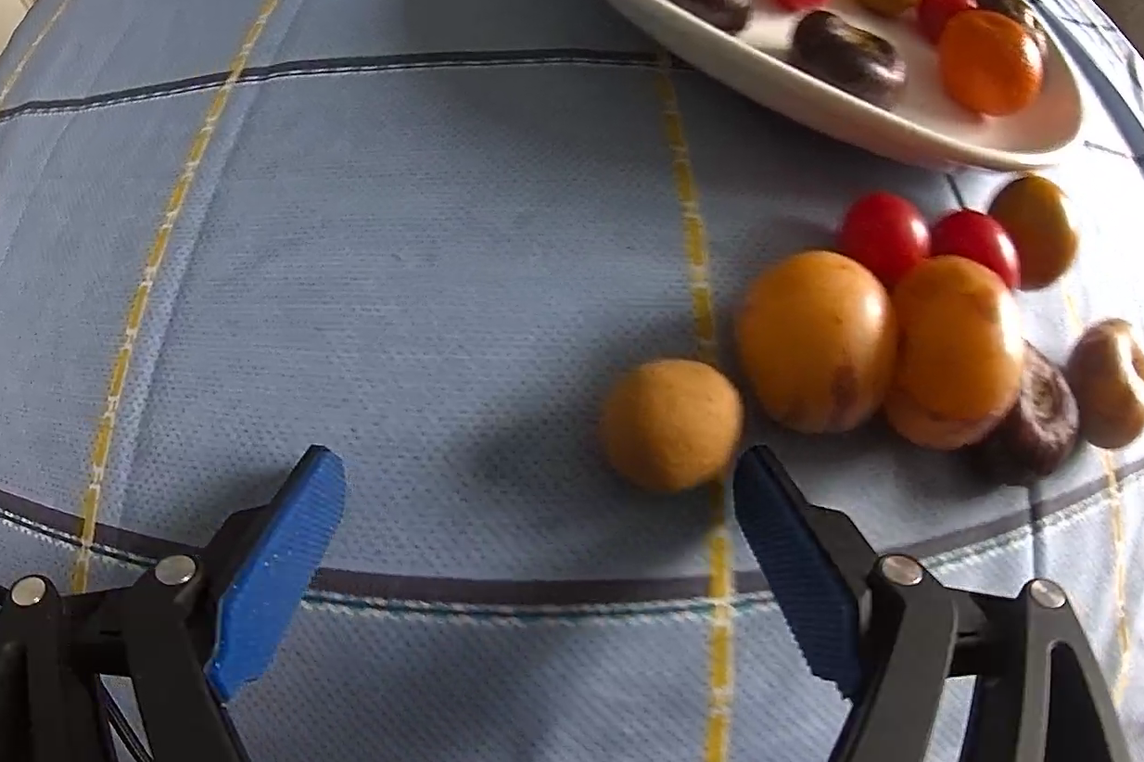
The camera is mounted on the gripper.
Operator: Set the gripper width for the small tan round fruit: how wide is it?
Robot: around 0.029 meters
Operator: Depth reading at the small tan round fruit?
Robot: around 0.103 meters
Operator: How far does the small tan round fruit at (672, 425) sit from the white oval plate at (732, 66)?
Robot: around 0.098 meters
